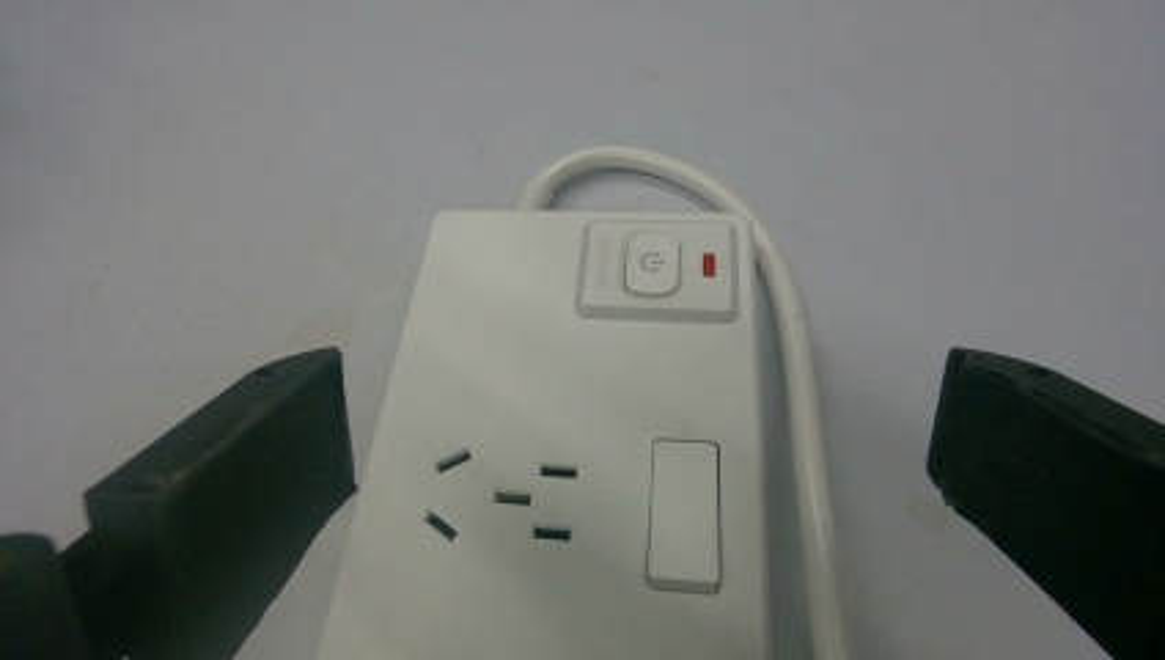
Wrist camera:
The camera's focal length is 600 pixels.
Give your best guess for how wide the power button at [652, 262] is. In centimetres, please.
1.3cm
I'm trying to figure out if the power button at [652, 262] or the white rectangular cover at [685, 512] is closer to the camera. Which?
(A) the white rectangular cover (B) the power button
(A)
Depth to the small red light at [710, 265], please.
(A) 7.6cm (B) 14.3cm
(B)
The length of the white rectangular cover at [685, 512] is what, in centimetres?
2.8cm
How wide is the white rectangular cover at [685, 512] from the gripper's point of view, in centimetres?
1.3cm
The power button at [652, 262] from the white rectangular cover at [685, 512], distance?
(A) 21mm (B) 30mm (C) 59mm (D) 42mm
(C)
